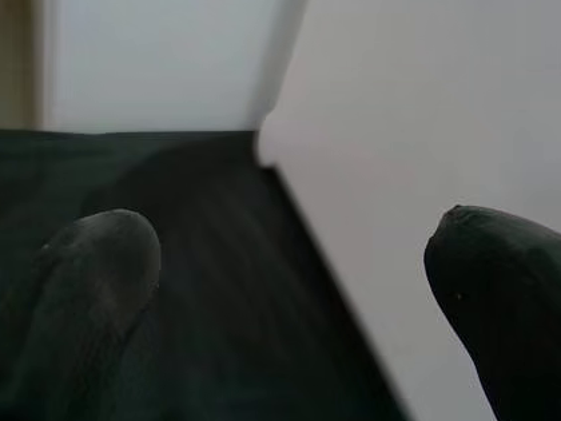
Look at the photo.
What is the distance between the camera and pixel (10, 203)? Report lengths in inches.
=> The depth is 14.8 in.
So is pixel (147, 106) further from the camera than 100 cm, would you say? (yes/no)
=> No
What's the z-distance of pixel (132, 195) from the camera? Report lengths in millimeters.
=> About 443 mm from the camera.
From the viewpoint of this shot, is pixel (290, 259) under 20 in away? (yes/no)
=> Yes
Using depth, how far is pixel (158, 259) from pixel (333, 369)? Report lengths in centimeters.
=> Around 26.1 cm, point to point.
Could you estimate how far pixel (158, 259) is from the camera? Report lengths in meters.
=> The camera is 0.104 m from pixel (158, 259).
